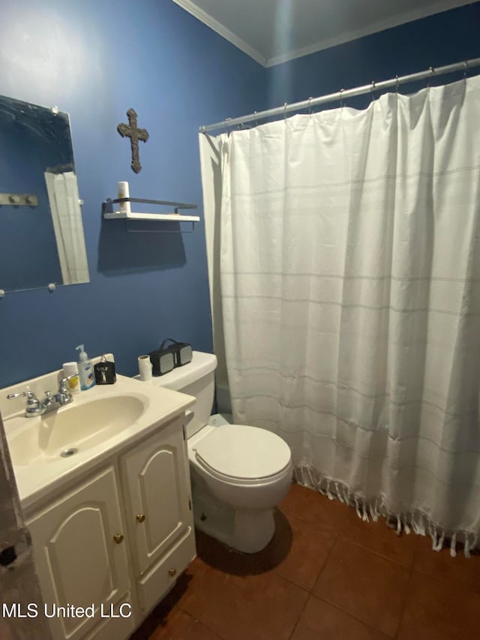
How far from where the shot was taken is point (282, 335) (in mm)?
1868

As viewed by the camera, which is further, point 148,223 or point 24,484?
point 148,223

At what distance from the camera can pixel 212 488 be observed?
4.80 feet

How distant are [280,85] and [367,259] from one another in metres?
1.55

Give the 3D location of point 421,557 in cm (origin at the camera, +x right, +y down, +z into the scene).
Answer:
(80, 105, 154)

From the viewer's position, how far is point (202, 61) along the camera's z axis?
1833mm

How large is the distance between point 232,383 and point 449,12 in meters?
2.26

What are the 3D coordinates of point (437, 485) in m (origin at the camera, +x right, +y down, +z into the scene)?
(0.88, 0.74, 1.56)

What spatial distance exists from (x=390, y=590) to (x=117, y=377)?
1.41 metres

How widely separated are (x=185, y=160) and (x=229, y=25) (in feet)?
2.70

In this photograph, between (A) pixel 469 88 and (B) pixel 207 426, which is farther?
(B) pixel 207 426

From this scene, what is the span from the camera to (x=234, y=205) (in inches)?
73.2

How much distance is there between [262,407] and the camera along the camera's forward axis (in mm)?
2039

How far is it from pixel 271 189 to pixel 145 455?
1.34 metres

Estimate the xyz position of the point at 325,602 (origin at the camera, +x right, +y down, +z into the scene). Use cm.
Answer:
(34, 110, 137)

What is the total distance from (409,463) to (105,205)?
1.80 meters

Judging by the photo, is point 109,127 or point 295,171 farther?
point 295,171

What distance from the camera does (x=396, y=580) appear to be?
145 centimetres

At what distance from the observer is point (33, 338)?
4.10 ft

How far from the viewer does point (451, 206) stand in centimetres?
136

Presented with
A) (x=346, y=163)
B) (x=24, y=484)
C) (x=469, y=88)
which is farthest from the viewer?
(x=346, y=163)

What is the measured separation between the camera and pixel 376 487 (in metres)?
1.76

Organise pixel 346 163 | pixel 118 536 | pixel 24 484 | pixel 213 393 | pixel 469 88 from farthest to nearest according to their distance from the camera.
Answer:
pixel 213 393 → pixel 346 163 → pixel 469 88 → pixel 118 536 → pixel 24 484
